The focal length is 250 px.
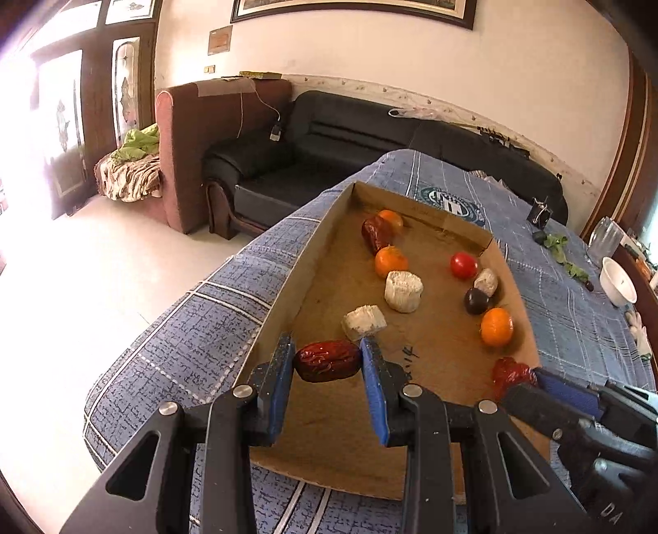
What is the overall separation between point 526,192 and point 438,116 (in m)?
0.66

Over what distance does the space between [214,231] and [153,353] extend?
58.63 inches

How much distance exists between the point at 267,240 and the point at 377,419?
0.21 metres

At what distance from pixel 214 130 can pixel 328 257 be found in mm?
1347

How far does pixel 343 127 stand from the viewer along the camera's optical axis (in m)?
1.31

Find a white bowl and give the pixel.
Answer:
[617, 281]

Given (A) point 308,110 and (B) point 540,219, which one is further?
(A) point 308,110

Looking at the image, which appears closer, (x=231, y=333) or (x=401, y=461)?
(x=401, y=461)

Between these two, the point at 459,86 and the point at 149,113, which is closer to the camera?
the point at 459,86

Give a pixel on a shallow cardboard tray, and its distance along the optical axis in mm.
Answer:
(322, 281), 215 mm

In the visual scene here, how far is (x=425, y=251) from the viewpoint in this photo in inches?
10.98

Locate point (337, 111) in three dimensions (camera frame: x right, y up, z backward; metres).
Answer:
(0.053, 1.001, -1.297)

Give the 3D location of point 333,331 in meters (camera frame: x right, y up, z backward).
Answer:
(0.004, -0.040, -0.181)

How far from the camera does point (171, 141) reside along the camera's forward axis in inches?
37.90

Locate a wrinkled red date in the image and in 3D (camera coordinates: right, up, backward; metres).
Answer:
(327,361), at (0.000, -0.038, -0.108)

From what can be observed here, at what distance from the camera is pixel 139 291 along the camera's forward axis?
1067mm

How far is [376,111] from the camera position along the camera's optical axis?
121.8 centimetres

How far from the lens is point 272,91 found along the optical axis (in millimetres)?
1290

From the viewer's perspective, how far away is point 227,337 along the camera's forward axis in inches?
6.38

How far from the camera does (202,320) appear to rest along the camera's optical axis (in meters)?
0.17
